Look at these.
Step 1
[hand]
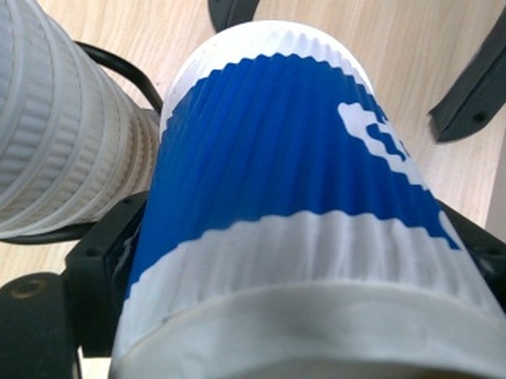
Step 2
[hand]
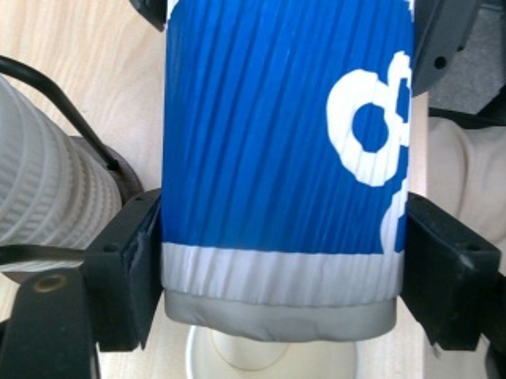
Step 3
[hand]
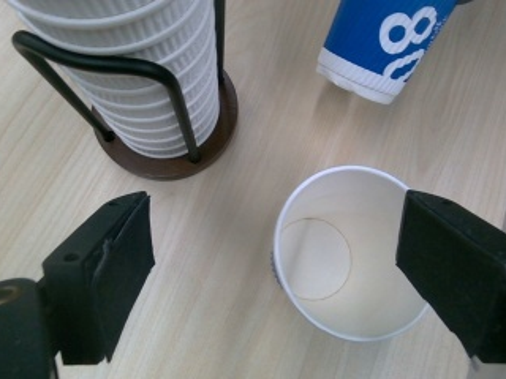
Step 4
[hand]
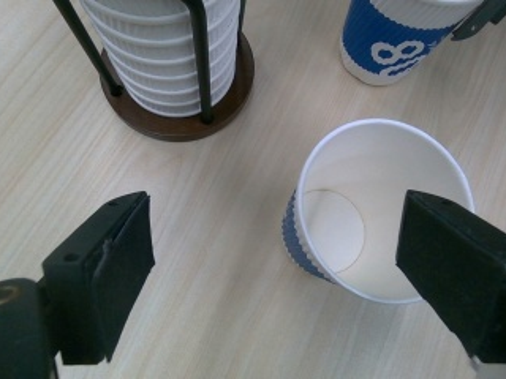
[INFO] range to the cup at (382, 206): 21.6 centimetres.
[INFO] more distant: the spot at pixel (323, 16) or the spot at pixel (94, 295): The spot at pixel (323, 16).
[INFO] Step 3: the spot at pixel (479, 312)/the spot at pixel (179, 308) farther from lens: The spot at pixel (179, 308).
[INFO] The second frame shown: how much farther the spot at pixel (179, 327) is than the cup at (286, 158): 16.7 centimetres.
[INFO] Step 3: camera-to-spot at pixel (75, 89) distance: 25.4 centimetres.
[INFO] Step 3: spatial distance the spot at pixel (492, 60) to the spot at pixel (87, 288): 36.2 centimetres.
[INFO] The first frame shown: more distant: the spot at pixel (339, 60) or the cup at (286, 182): The spot at pixel (339, 60).
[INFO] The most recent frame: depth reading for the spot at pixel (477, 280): 7.2 centimetres.
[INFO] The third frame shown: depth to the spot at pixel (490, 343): 6.9 centimetres.
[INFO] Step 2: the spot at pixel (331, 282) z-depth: 6.8 centimetres.
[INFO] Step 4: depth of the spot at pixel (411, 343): 22.3 centimetres.
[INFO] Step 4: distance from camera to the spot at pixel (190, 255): 22.0 centimetres.
